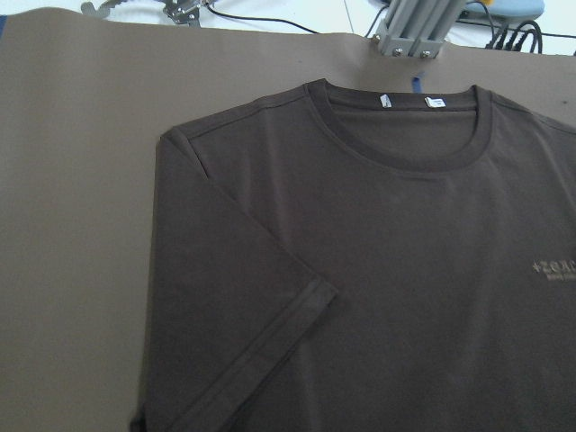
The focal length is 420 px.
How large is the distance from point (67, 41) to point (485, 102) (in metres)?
0.427

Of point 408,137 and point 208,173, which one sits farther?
point 408,137

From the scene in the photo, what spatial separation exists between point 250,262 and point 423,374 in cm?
15.4

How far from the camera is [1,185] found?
30.1 centimetres

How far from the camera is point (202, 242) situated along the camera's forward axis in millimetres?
317

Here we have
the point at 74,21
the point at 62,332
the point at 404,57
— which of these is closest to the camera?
the point at 62,332

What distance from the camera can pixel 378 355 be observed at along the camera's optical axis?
0.310 meters

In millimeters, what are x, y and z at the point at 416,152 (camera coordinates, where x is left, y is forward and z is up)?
(-125, 409, 64)

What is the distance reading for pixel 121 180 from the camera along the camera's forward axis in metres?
0.325

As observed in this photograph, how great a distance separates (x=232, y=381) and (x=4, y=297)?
0.159 metres

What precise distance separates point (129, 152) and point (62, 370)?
167 millimetres

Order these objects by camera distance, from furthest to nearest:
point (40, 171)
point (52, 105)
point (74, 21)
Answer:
point (74, 21) > point (52, 105) > point (40, 171)

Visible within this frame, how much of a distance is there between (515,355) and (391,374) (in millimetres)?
112

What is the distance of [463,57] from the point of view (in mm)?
489

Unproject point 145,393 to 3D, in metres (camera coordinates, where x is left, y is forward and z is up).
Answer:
(0.091, 0.266, -0.112)

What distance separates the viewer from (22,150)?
0.316 m

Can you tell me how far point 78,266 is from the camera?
0.290 metres

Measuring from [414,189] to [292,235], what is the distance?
13.0 centimetres

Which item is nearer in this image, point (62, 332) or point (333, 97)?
point (62, 332)

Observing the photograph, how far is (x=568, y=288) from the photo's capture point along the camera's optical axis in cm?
37.8

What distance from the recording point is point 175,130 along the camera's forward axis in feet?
1.162

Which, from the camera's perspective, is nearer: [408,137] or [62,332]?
[62,332]

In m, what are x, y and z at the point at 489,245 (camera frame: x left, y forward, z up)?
(-0.183, 0.379, -0.025)
